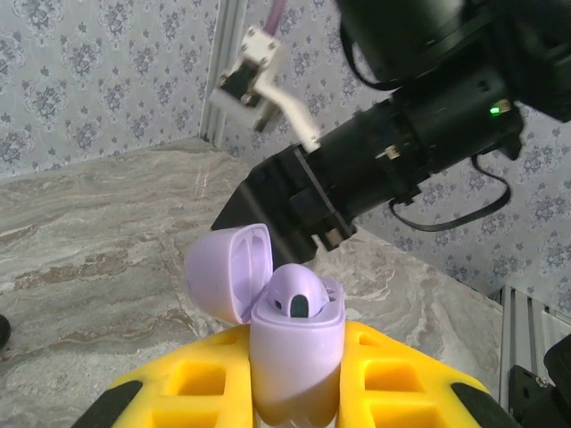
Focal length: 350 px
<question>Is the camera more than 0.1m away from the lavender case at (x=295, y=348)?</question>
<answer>No</answer>
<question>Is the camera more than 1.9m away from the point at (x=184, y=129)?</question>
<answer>No</answer>
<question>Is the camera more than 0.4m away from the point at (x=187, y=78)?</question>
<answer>Yes</answer>
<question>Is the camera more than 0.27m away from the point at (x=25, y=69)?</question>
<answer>Yes</answer>
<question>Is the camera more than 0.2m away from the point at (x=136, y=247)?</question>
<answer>Yes</answer>
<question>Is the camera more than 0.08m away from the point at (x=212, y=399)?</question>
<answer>No</answer>
